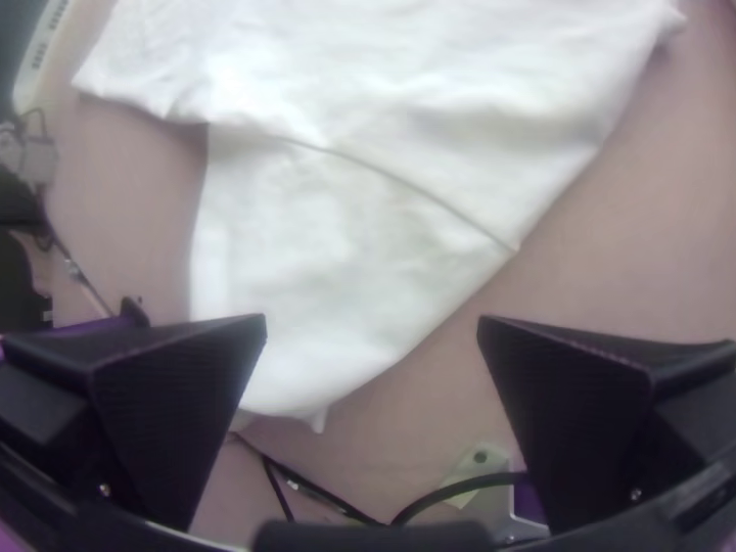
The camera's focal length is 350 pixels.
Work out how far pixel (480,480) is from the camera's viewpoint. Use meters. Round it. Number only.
0.19
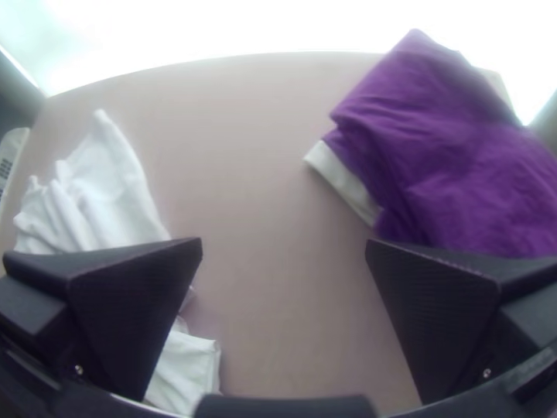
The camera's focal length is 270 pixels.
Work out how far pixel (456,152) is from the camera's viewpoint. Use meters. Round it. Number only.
0.17
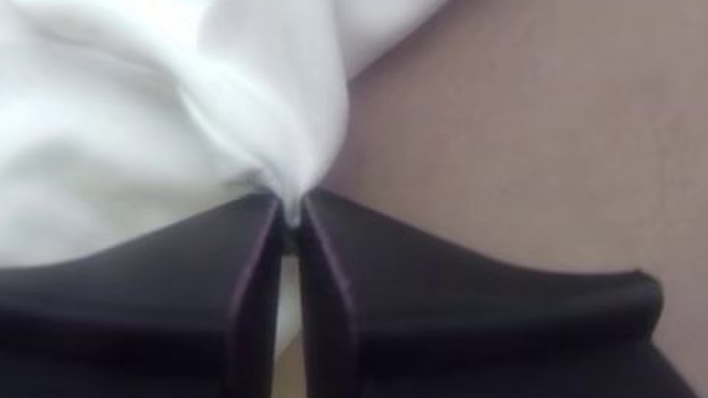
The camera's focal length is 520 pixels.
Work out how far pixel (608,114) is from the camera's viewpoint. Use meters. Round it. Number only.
0.11
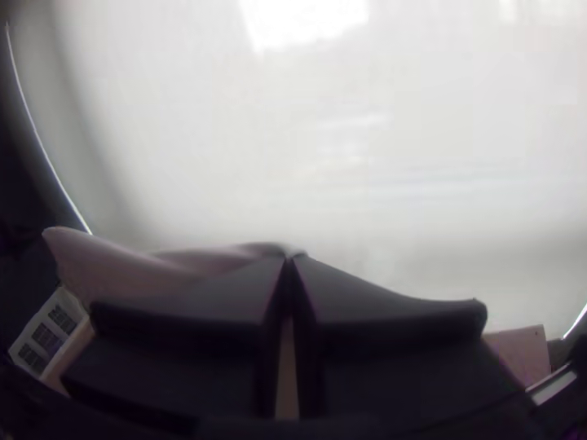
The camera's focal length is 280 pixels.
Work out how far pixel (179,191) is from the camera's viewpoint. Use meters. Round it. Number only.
0.62
